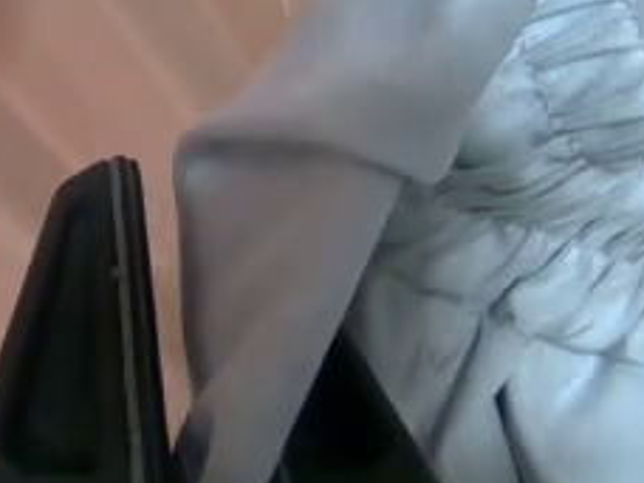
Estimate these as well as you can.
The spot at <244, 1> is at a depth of 73.9cm.
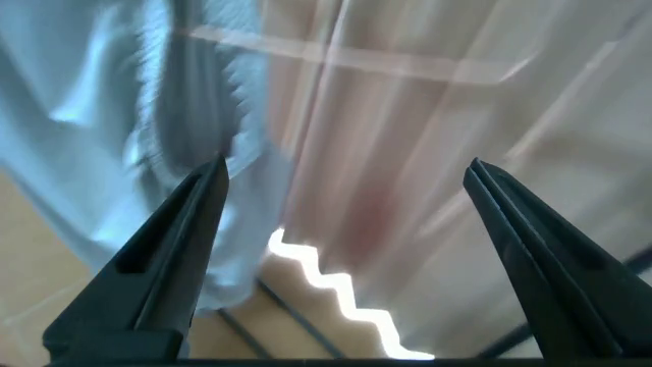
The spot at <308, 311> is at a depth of 105.0cm.
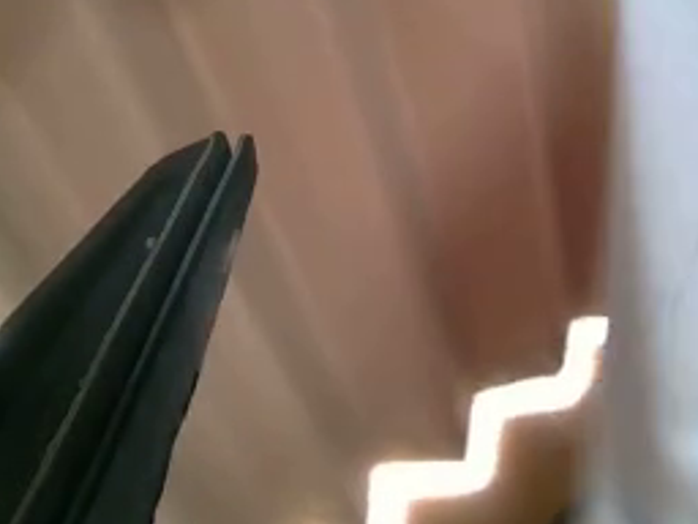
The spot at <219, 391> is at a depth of 90.2cm.
